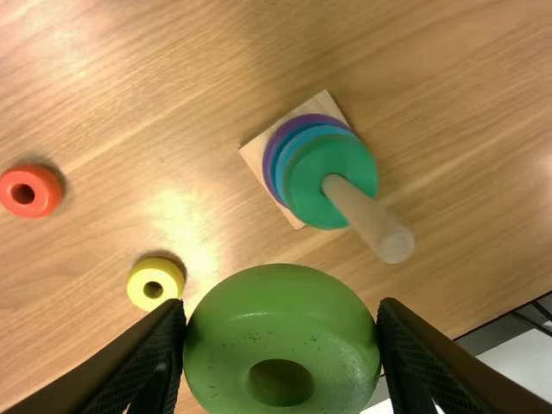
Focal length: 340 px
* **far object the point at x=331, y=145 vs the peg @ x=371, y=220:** The point at x=331, y=145.
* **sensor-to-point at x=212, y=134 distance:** 27.9 cm.
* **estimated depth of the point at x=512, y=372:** 39.5 cm.
